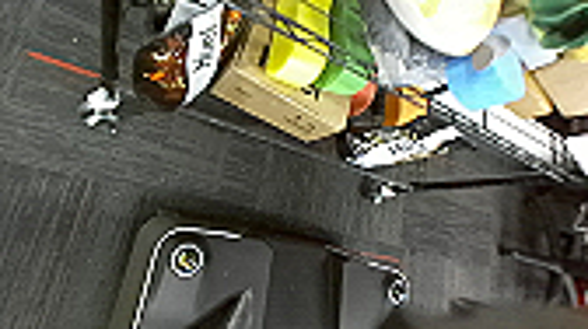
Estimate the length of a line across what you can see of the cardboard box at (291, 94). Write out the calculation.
Physical span ≈ 25.2 cm
Opposite edges: (233, 56), (341, 128)
Span in the image = √((341 - 233)² + (128 - 56)²) = 130 px
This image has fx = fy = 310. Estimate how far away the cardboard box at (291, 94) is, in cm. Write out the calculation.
Distance = focal length · physical span / span in the image = 310 · 25.2 / 130 = 60.1 cm
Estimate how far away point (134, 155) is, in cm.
74.5
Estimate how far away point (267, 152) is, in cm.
93.8
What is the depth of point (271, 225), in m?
0.919
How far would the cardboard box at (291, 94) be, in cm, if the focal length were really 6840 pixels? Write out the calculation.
Distance = focal length · physical span / span in the image = 6840 · 25.2 / 130 = 1325.9 cm
